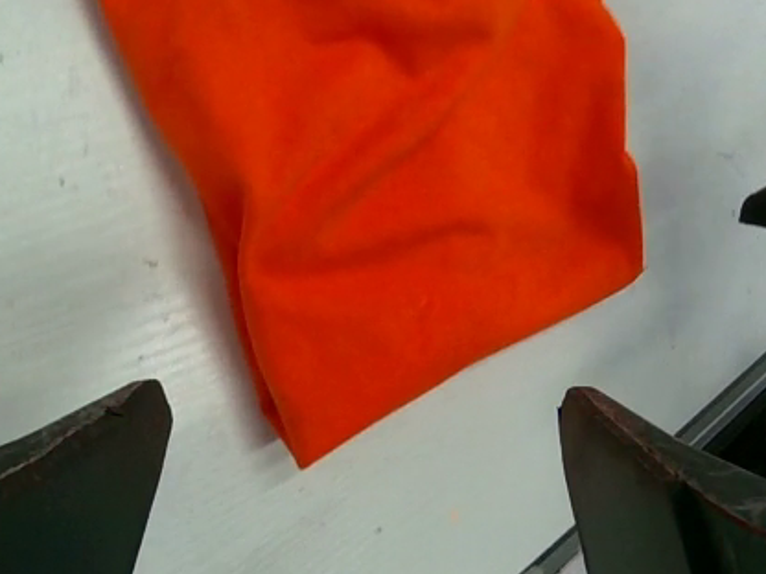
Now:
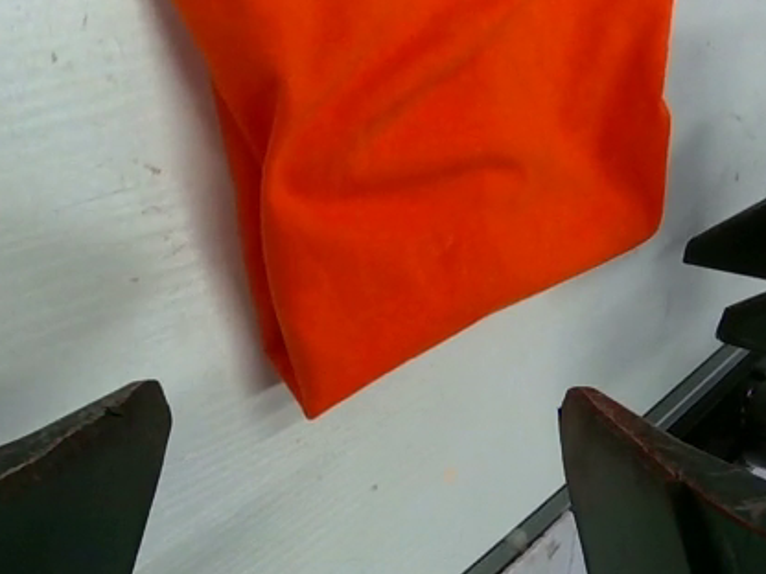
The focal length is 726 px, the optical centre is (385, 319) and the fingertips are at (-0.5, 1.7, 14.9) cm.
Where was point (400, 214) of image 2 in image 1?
[372, 281]
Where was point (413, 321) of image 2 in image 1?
[394, 375]
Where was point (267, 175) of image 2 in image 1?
[242, 260]
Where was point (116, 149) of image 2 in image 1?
[118, 250]
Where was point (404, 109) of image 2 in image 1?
[365, 192]
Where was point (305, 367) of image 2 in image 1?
[293, 423]
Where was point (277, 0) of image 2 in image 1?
[238, 117]
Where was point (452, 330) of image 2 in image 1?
[434, 380]
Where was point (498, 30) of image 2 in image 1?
[448, 114]
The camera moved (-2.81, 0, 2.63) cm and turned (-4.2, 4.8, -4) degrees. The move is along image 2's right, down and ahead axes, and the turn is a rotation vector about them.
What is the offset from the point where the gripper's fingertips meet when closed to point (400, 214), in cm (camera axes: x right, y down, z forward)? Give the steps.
Match in image 1: (372, 281)
Lens distortion: small
Without the rotation = (372, 281) rotated by (4.2, -4.8, 4) degrees = (315, 224)
Parallax in x = 315 - 400 = -85 px
Pixels from centre = 315 - 385 = -70 px
Depth = (focal length * move right - pixels from centre * move ahead) / parallax = (726 * (-2.81) - (-70) * 2.63) / (-85) = (-2040.06 - (-184.1)) / (-85) = -1855.96 / (-85) = 21.8 cm
Right of the camera = (x - centre x) * depth / focal length = (400 - 385) * 21.8 / 726 = 0.5 cm
Down from the camera = (y - centre y) * depth / focal length = (214 - 319) * 21.8 / 726 = -3.2 cm
From the fingertips = (right, down, depth) - fingertips = (0.5, -3.2, 21.8) - (-0.5, 1.7, 14.9) = (1.0, -4.9, 6.9) cm
Between the fingers? no
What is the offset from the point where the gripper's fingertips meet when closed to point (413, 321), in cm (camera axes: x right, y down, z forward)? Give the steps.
Match in image 1: (394, 375)
Lens distortion: small
Without the rotation = (394, 375) rotated by (4.2, -4.8, 4) degrees = (331, 320)
Parallax in x = 331 - 413 = -82 px
Pixels from centre = 331 - 385 = -54 px
Depth = (focal length * move right - pixels from centre * move ahead) / parallax = (726 * (-2.81) - (-54) * 2.63) / (-82) = (-2040.06 - (-142.02)) / (-82) = -1898.04 / (-82) = 23.1 cm
Right of the camera = (x - centre x) * depth / focal length = (413 - 385) * 23.1 / 726 = 0.9 cm
Down from the camera = (y - centre y) * depth / focal length = (321 - 319) * 23.1 / 726 = 0.1 cm
From the fingertips = (right, down, depth) - fingertips = (0.9, 0.1, 23.1) - (-0.5, 1.7, 14.9) = (1.4, -1.6, 8.2) cm
Between the fingers? no
